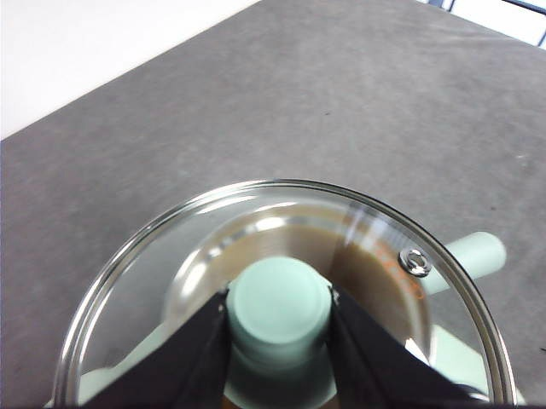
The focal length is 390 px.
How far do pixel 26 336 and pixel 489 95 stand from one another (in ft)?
2.10

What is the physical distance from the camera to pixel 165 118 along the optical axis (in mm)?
530

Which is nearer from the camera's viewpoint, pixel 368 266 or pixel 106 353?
pixel 106 353

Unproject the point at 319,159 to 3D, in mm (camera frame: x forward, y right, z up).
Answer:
(489, 50, 57)

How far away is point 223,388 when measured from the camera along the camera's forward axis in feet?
0.36

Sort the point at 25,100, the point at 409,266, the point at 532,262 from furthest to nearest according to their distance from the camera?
the point at 25,100 → the point at 532,262 → the point at 409,266

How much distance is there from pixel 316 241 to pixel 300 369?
2.98 inches

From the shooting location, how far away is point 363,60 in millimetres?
615

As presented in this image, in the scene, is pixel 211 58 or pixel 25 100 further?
pixel 211 58

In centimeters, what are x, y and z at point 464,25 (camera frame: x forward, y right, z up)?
(67.9, 32.3, 31.3)

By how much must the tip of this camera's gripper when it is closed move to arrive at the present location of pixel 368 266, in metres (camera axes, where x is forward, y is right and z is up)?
(0.047, 0.038, 0.003)

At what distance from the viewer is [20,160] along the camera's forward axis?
48.4 cm

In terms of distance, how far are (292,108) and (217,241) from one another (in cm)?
40.3

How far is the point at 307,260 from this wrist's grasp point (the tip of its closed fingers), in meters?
0.06

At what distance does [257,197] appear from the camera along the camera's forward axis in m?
0.19

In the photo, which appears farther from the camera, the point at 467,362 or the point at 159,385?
the point at 467,362

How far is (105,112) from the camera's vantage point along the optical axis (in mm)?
536

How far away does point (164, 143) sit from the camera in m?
0.50

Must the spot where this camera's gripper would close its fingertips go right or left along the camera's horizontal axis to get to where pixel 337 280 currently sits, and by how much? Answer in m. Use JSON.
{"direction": "right", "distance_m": 0.025}

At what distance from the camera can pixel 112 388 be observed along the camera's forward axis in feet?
0.24

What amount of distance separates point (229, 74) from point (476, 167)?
0.37 metres

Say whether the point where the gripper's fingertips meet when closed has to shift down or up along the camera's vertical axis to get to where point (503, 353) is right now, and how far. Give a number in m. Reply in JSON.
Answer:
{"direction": "down", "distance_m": 0.027}

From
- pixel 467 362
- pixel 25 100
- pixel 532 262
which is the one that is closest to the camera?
pixel 467 362

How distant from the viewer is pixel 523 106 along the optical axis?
553 mm

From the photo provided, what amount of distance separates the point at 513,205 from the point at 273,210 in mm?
380

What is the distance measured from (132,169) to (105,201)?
5.2 centimetres

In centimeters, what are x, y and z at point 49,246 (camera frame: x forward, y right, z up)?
(41.0, -24.3, -4.4)
